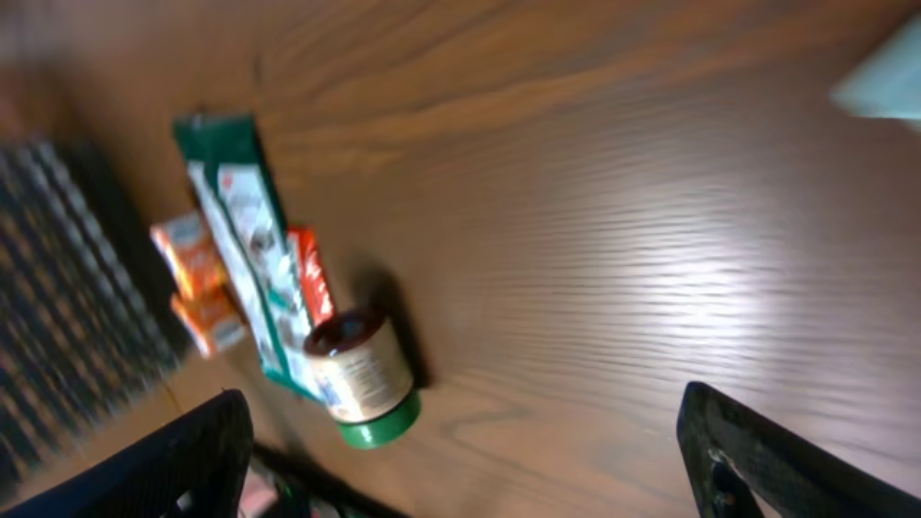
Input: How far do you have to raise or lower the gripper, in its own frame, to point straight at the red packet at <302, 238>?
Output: 72 mm down
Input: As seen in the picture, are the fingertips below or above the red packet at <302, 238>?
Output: below
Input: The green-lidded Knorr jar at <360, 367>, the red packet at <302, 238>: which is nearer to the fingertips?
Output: green-lidded Knorr jar
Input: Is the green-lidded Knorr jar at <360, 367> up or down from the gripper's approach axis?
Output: down
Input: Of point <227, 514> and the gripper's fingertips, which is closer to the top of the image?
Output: the gripper's fingertips
